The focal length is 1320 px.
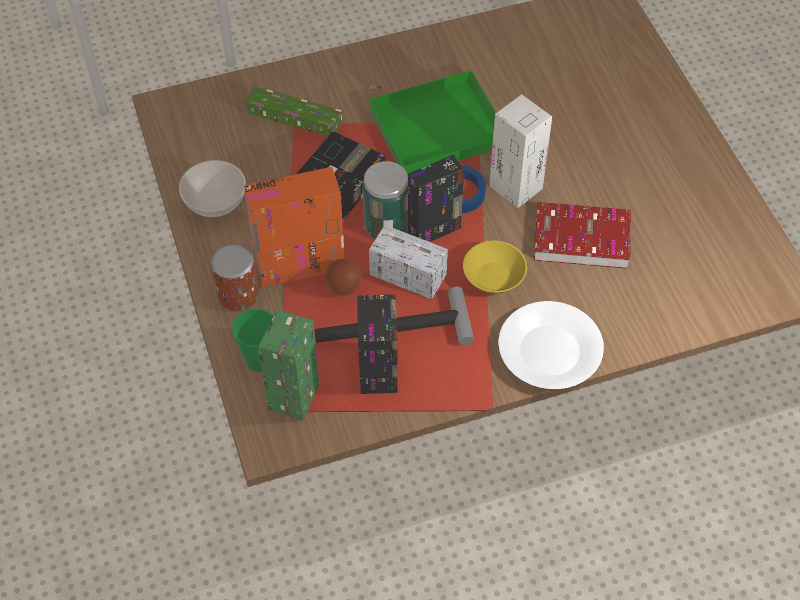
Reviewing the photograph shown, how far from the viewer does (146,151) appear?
11.583 feet

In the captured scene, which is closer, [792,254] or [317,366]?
[317,366]

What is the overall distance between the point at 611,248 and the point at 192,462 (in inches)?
44.43

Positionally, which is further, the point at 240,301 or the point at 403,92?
the point at 403,92

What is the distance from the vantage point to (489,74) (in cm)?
272.5

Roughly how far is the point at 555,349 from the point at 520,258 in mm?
191

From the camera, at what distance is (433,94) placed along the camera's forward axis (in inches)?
105.71

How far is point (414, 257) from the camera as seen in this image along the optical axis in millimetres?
2354

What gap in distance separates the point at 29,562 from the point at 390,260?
1.128 m

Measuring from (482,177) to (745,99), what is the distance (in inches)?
54.90

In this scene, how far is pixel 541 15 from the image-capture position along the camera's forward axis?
2825mm

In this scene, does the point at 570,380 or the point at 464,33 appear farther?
the point at 464,33

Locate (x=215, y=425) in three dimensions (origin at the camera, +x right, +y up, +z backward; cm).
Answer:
(-42.7, -29.0, -304.9)

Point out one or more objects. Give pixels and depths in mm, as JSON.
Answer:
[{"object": "ball", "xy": [343, 277], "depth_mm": 2352}]

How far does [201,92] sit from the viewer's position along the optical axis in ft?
8.852

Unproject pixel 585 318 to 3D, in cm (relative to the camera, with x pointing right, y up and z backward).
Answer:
(33.1, -3.3, -235.0)

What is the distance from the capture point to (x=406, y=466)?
2987 mm

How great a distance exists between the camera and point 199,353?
316.2cm
